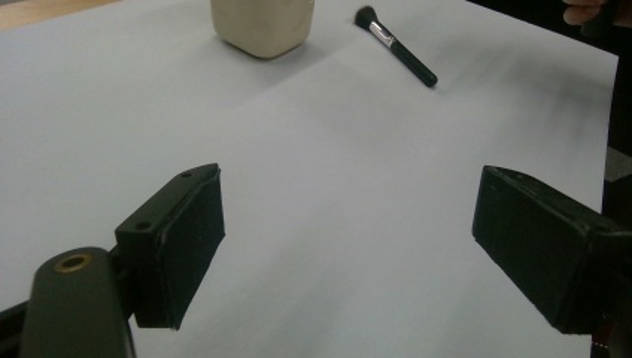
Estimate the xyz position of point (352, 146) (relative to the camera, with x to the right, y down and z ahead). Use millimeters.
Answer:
(29, -26, 257)

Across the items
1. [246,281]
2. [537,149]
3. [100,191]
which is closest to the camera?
[246,281]

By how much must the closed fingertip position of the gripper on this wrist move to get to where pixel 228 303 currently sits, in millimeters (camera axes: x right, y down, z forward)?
(-55, 62, 55)

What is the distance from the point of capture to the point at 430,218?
22.2 cm

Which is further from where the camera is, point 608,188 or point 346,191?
point 608,188

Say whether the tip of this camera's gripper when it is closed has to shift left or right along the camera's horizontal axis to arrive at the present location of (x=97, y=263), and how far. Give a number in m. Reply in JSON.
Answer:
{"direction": "left", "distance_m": 0.053}

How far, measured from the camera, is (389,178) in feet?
0.789

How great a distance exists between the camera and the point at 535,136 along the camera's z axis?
0.303 meters

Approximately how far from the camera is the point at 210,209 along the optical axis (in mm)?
91

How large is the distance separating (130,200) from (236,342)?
10.8cm

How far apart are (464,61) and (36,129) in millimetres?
411

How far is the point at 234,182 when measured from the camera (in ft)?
0.713

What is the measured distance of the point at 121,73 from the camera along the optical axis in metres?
0.273

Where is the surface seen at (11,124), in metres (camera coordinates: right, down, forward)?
(-0.208, -0.037, 0.220)

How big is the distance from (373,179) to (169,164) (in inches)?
5.64

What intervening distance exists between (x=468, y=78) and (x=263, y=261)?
305 mm

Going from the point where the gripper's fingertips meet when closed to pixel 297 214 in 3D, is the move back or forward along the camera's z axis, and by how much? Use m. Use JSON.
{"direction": "forward", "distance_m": 0.097}

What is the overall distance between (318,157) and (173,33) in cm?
21.3

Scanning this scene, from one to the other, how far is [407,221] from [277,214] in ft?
0.284

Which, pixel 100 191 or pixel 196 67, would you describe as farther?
pixel 196 67

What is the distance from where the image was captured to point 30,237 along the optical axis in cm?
17.2

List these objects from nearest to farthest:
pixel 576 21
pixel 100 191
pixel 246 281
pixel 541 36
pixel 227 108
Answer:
pixel 246 281 → pixel 100 191 → pixel 227 108 → pixel 576 21 → pixel 541 36

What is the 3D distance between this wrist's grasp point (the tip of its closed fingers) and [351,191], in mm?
117

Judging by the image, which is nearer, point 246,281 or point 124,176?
point 246,281

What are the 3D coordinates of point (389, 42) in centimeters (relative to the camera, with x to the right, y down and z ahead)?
(8.4, -15.5, 36.7)

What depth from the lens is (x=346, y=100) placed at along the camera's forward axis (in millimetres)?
296

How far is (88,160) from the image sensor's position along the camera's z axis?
0.691 ft
